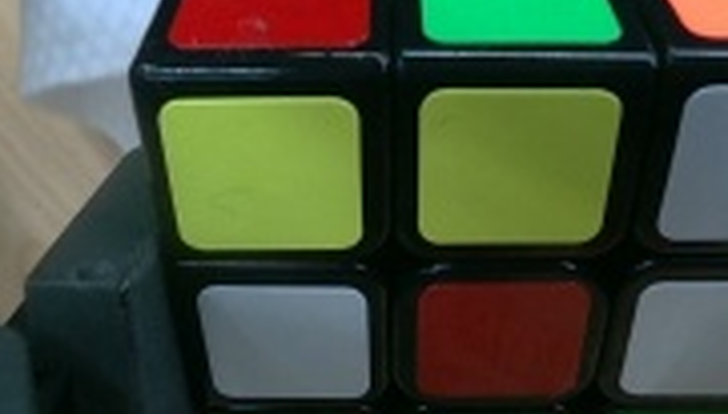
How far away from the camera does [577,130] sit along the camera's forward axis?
66 mm

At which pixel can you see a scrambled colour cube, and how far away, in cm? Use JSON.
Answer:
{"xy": [516, 154], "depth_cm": 6.8}

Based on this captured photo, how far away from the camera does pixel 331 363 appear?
0.082 meters

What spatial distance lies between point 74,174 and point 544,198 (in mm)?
179

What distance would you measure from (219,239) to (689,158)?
0.127 feet

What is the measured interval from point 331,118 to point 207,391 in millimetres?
33

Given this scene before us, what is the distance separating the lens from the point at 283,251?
0.075 m

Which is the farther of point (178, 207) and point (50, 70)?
point (50, 70)

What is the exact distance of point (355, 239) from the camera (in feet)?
0.241

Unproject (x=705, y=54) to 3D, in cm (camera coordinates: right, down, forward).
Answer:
(2.5, -1.1, 6.3)

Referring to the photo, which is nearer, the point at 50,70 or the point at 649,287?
the point at 649,287

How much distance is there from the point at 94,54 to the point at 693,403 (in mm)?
116

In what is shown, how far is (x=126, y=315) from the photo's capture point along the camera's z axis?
69 mm

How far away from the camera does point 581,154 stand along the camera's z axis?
0.068 meters

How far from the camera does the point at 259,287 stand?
0.077 m

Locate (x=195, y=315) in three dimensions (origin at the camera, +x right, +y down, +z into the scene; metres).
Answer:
(-0.015, 0.009, 0.079)

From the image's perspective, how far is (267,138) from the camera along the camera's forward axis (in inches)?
2.65
